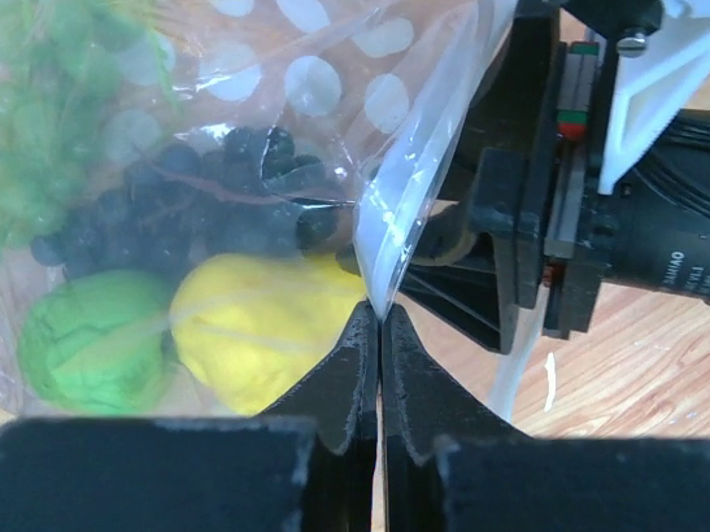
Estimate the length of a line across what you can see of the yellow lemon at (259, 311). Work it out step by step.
Real size ~ 7.2 cm
Endpoints: (194, 377), (317, 254)
Size in the image = sqrt((317 - 194)**2 + (377 - 254)**2) = 174 px
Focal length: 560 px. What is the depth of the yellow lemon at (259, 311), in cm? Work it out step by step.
Depth = focal length * real size / size in the image = 560 * 7.2 / 174 = 23.2 cm
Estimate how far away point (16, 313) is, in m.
0.271
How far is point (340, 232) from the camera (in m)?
0.252
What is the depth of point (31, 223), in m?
0.267
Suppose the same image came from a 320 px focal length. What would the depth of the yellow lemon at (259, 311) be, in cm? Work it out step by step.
Depth = focal length * real size / size in the image = 320 * 7.2 / 174 = 13.2 cm
